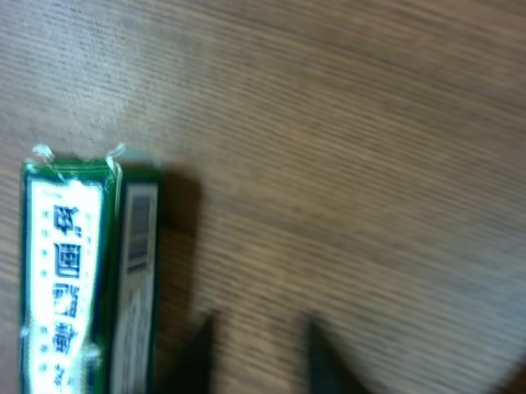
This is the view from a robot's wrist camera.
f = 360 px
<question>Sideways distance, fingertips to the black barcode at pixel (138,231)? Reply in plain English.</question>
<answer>Compared with the fingertips, the black barcode at pixel (138,231) sits off to the side by 4 cm left.</answer>
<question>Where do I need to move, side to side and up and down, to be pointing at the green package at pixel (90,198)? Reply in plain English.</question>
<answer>In the wrist camera view, aligning the jaws with the green package at pixel (90,198) takes a move of 4 cm left and 3 cm up.</answer>
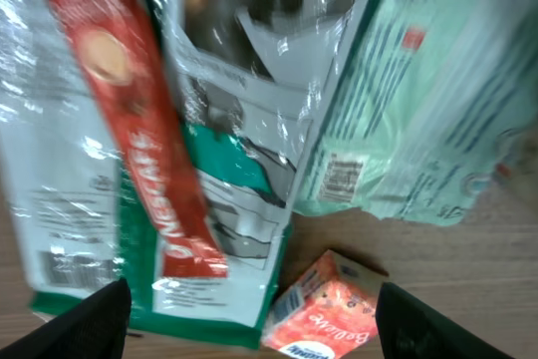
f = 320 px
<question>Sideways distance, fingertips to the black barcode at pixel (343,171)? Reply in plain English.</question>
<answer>Compared with the fingertips, the black barcode at pixel (343,171) sits off to the side by 4 cm right.</answer>
